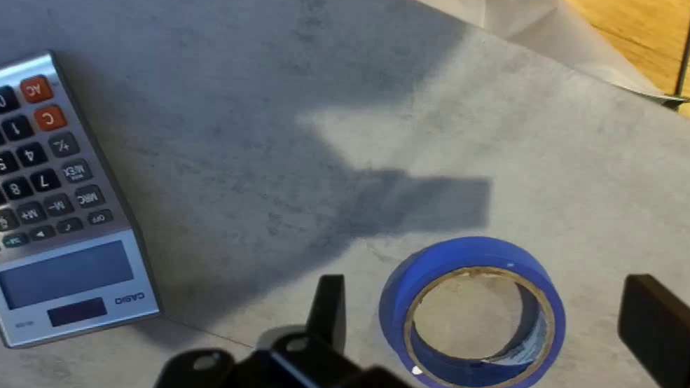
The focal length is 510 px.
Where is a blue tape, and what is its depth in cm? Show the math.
Location: (475, 379)
Endpoints: (396, 352), (552, 285)
Size in the image = sqrt((552 - 396)**2 + (352 - 285)**2) = 170 px
Real size ~ 9.0 cm
Distance from the camera = focal length * real size / size in the image = 510 * 9.0 / 170 = 27.0 cm
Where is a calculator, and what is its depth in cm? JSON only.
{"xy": [33, 207], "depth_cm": 27.0}
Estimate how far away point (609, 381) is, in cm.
31.3
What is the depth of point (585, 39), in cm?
66.4
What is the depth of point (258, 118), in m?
0.26
